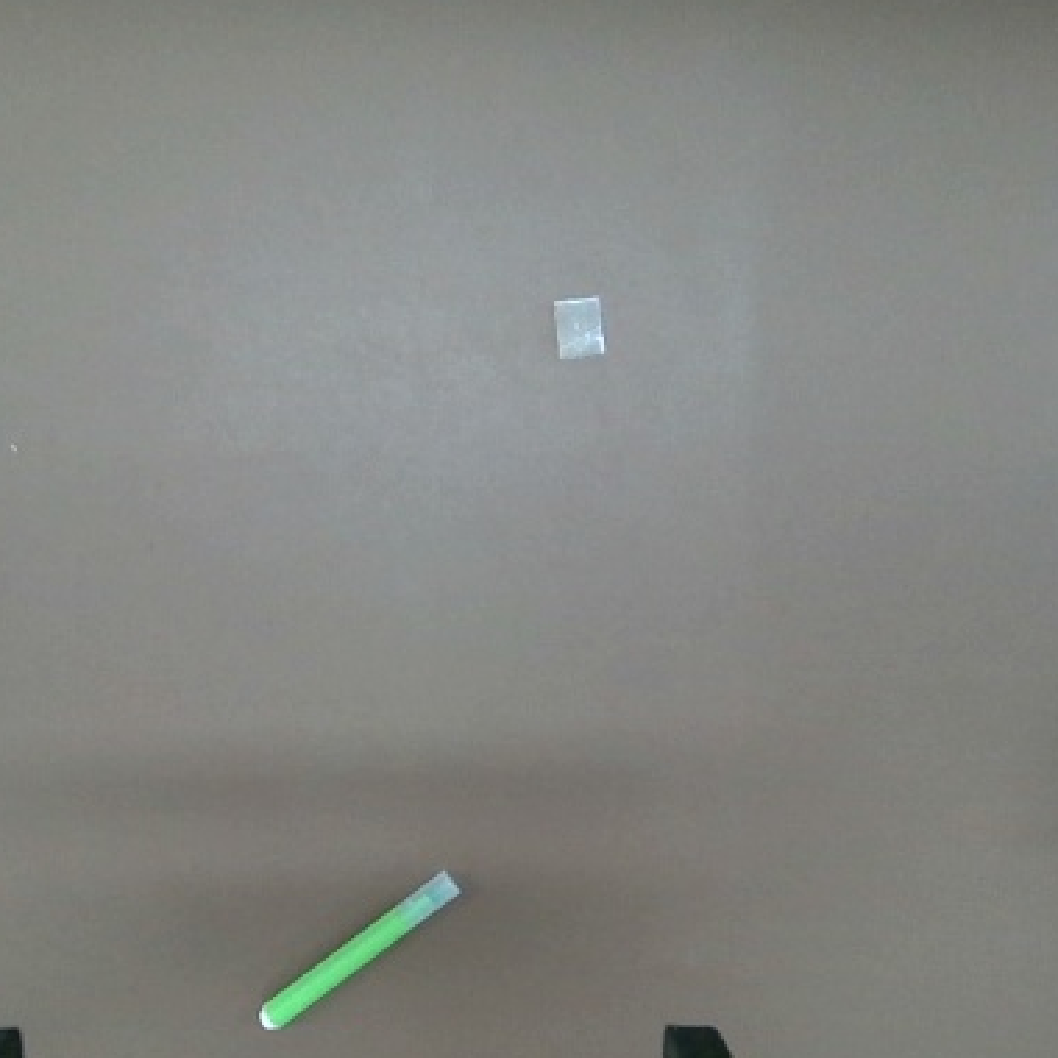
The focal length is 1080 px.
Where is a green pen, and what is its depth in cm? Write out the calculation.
Position in the image: (391, 928)
Opposite edges: (262, 1024), (453, 880)
Apparent size = √((453 - 262)² + (1024 - 880)²) = 239 px
Real size ≈ 13.3 cm
Distance = focal length × real size / apparent size = 1080 × 13.3 / 239 = 60.1 cm
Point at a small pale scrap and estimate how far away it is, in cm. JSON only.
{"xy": [577, 316], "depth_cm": 56.2}
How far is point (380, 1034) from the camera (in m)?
0.607
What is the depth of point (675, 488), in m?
0.572
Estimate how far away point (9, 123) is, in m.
0.550
